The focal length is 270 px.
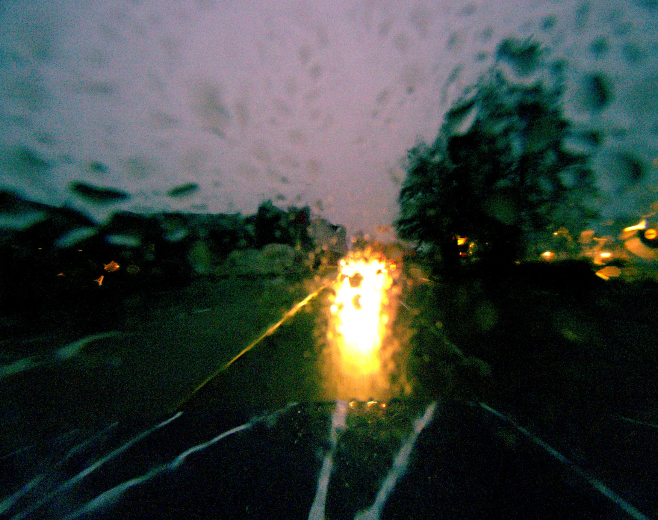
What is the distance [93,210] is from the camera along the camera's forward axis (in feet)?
105

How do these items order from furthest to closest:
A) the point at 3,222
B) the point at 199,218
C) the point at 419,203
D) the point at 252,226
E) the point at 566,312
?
the point at 199,218 → the point at 252,226 → the point at 419,203 → the point at 3,222 → the point at 566,312

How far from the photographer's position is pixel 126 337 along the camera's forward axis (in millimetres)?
6135

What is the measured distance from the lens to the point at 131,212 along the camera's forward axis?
39.5m

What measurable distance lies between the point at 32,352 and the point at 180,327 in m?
2.47

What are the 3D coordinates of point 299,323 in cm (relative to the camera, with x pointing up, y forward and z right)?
(-181, 783, -83)

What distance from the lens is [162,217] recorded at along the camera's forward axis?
39.3 m

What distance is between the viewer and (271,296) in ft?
41.8

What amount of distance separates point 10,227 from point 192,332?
9950 mm

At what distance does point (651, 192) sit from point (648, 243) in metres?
40.9

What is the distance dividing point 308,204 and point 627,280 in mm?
22285

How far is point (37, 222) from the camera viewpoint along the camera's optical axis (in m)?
10.1

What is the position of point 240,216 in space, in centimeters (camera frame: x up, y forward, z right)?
(611, 3956, -1241)

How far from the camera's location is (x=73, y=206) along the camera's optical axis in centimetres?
3066

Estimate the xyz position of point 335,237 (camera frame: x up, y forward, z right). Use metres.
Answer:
(4.80, 57.45, 1.46)

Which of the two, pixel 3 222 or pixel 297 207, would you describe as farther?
pixel 297 207

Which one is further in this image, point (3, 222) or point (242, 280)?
point (242, 280)

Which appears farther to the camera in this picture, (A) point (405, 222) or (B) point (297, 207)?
(A) point (405, 222)

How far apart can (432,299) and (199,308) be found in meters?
9.20

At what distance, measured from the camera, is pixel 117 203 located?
120ft

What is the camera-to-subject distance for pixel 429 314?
8285mm

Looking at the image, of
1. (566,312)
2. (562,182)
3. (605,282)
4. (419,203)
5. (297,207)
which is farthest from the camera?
(419,203)

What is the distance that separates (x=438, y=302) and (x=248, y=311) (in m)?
7.21
